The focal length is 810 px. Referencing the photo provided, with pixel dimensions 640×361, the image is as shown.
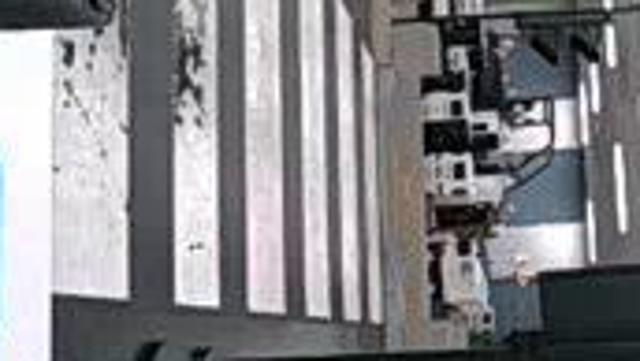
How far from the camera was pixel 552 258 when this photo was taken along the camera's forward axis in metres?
6.984

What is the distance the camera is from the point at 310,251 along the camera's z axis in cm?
449.7

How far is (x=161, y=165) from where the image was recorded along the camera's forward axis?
106.83 inches

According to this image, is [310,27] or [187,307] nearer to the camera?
[187,307]

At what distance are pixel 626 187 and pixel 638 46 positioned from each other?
1.174 m

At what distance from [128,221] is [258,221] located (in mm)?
1245

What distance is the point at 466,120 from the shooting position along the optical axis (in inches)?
287.35

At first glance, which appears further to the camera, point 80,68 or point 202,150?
point 202,150

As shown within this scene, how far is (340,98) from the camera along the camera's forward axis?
555.0cm

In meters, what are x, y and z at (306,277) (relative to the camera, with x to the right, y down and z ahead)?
(-0.061, 0.532, 4.396)

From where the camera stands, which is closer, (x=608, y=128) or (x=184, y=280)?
(x=184, y=280)

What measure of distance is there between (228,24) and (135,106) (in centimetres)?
100.7

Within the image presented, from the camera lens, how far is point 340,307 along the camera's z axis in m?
5.088

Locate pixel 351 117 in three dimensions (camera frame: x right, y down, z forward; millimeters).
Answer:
(243, -445, 5896)

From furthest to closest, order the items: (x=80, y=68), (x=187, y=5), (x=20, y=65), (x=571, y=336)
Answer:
(x=187, y=5)
(x=80, y=68)
(x=571, y=336)
(x=20, y=65)

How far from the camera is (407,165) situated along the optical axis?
23.358ft

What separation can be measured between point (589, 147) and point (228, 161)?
4.544m

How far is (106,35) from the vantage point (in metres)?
2.426

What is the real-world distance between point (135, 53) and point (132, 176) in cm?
39.8

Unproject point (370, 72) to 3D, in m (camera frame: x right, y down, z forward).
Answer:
(0.435, -0.883, 6.810)

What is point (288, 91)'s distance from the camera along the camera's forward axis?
14.100 ft

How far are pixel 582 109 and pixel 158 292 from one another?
544.4 centimetres

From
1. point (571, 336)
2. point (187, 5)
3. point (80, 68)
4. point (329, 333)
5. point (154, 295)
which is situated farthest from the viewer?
point (329, 333)
